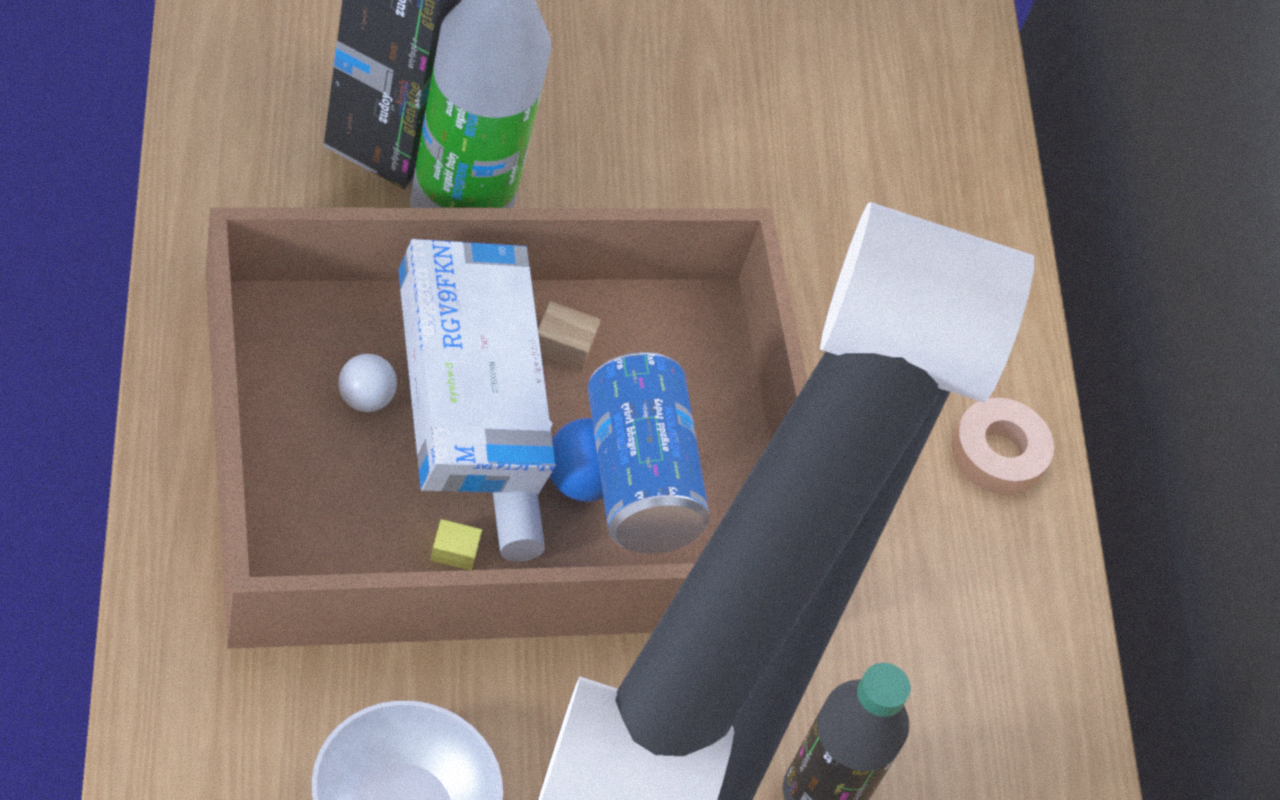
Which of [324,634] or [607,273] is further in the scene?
[607,273]

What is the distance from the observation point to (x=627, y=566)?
5.299ft

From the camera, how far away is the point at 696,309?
1831 millimetres

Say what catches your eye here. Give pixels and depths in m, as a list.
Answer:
- block [456, 544]: 1.663 m
- ball [367, 382]: 1.698 m

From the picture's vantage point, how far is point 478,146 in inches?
68.03

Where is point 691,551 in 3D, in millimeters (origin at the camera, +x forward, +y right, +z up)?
(1715, 35, -104)

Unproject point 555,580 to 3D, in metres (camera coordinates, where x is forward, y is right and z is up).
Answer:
(1.599, -0.054, -0.115)

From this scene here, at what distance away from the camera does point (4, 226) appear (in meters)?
2.54

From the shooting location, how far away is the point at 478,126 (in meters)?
1.71

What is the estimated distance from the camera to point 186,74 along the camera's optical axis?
1866 millimetres

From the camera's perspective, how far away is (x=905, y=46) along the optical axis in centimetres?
202.0

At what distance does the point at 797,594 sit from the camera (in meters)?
1.09

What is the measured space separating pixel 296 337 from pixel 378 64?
20.0 cm

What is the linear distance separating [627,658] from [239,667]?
0.26 metres

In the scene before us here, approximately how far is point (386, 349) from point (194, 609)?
9.67 inches

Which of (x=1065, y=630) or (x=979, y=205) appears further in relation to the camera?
(x=979, y=205)

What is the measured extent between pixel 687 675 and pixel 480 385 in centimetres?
60.8
